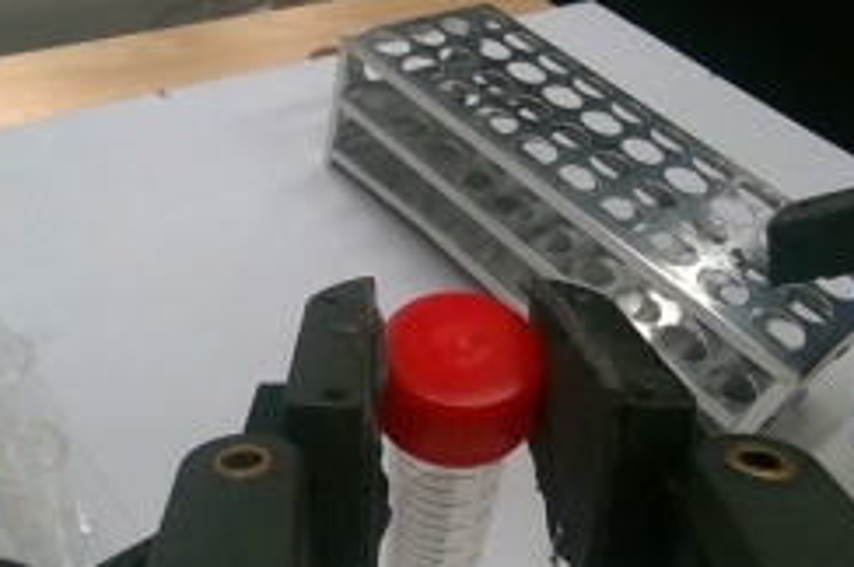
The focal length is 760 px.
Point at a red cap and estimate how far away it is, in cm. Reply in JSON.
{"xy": [463, 358], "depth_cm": 9.9}
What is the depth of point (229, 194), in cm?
37.6
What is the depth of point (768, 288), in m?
0.278
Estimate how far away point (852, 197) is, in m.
0.205
